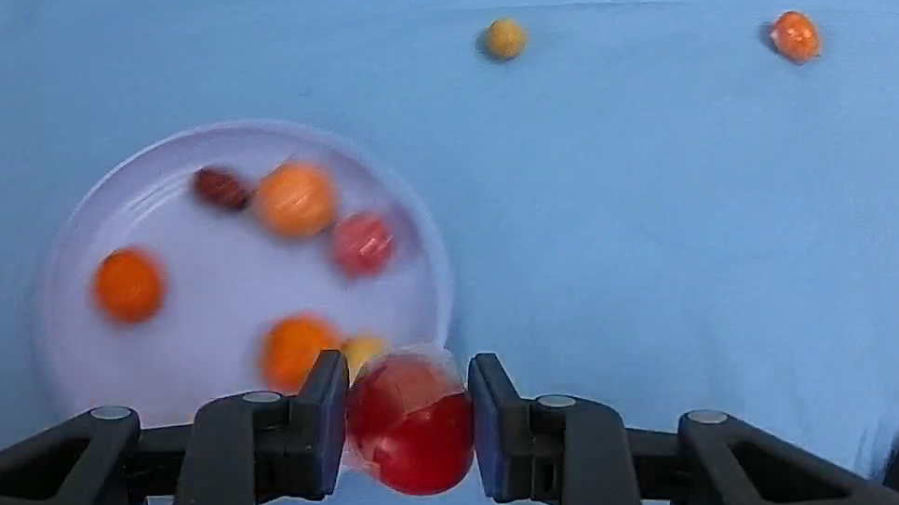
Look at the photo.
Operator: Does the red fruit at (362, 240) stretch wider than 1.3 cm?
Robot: yes
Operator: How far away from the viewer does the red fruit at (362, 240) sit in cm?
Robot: Close to 33.2 cm.
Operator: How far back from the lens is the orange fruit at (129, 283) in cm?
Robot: I'd say 30.5 cm.
